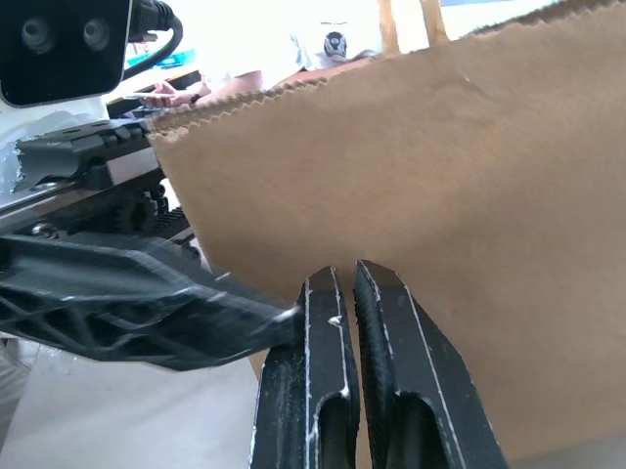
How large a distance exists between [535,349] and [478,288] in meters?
0.03

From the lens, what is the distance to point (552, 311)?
0.10m

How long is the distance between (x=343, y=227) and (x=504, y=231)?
4.0 cm

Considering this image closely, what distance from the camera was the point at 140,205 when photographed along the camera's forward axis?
0.13 metres

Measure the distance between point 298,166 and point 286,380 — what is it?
47mm

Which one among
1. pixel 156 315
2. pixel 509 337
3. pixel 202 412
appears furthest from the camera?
pixel 202 412

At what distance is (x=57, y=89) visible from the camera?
0.368 ft

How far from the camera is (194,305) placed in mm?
71

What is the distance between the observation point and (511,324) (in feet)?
0.33

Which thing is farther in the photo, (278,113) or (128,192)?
(128,192)

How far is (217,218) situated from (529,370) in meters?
0.10

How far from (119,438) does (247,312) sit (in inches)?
7.00

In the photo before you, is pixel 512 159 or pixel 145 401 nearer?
pixel 512 159

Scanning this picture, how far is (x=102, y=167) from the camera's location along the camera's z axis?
0.352 feet

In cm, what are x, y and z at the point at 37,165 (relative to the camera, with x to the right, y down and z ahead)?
(-7.4, -1.9, 10.5)

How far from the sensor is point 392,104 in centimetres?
8.4

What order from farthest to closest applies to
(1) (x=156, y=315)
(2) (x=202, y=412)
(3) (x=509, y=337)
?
(2) (x=202, y=412), (3) (x=509, y=337), (1) (x=156, y=315)

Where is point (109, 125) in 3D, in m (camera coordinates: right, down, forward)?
(-0.060, -0.033, 0.116)

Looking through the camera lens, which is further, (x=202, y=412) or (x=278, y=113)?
(x=202, y=412)

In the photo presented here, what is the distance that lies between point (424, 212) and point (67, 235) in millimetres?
86

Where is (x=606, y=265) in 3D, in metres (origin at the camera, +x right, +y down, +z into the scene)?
(0.076, 0.007, 0.097)

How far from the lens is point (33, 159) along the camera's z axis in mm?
105

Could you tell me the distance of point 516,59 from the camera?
0.271ft
